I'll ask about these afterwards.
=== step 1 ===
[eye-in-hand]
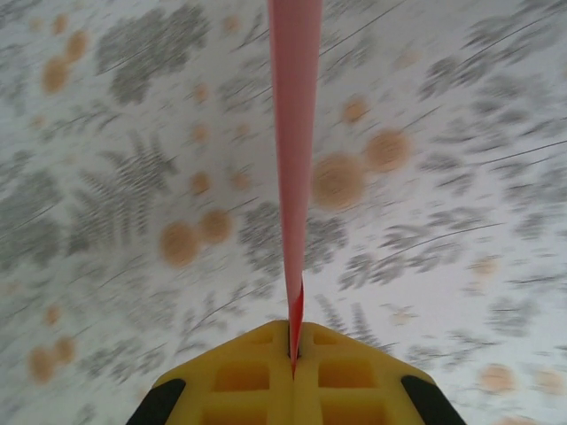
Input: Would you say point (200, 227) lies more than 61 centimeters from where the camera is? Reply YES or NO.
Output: NO
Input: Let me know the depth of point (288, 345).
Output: About 7.6 centimeters.
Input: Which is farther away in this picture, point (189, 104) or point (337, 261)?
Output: It's point (189, 104).
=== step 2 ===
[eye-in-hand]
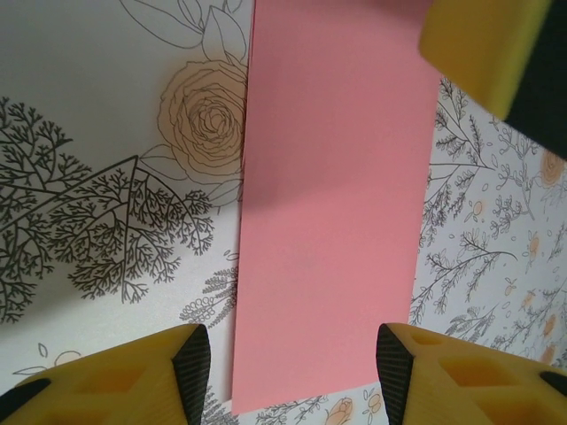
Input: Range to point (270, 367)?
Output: Looks like 15.1 centimeters.
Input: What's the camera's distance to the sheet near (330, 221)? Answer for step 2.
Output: Maybe 15.2 centimeters.
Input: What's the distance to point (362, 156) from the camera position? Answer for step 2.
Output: The camera is 15.4 centimeters from point (362, 156).
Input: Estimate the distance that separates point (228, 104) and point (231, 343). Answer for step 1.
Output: roughly 24.5 centimeters
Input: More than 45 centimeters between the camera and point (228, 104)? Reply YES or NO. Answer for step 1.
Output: NO
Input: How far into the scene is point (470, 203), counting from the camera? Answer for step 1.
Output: 22.1 centimeters.
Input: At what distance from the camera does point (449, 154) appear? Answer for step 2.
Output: It's about 18.7 centimeters away.
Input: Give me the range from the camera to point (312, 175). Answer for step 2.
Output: About 14.2 centimeters.
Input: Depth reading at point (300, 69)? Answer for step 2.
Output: Close to 12.9 centimeters.
